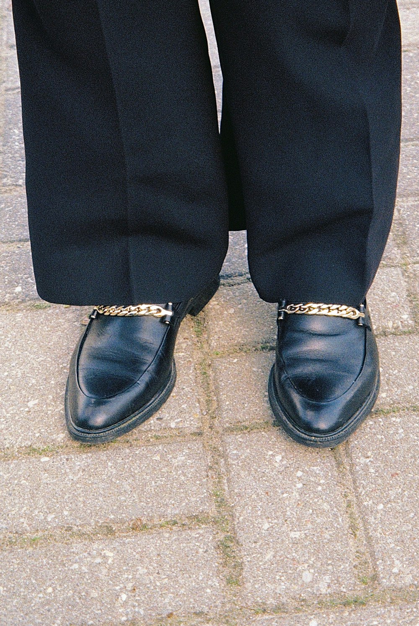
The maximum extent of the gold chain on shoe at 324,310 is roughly 3.3 inches.
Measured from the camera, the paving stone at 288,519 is 36.2 inches away.
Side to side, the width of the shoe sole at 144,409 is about 3.5 inches.
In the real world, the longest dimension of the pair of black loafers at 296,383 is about 11.6 inches.
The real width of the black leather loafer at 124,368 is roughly 4.0 inches.
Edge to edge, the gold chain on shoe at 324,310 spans 0.4 inches.
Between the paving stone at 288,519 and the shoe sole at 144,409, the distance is 7.0 inches.
